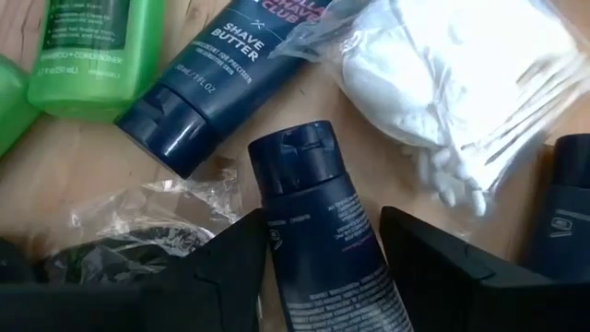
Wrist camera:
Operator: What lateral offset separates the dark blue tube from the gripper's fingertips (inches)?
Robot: Left: 0.1 in
